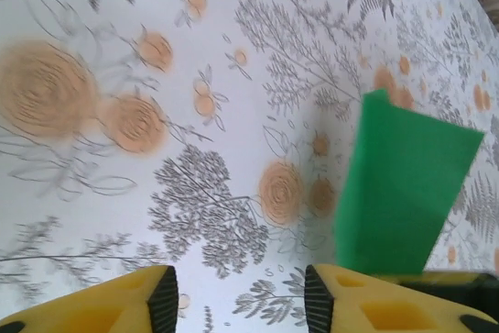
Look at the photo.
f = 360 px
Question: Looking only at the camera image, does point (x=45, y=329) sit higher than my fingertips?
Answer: no

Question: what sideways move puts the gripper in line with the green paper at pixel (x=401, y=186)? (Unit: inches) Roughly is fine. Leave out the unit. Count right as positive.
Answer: 4

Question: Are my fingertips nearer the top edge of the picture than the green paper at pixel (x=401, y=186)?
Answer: no

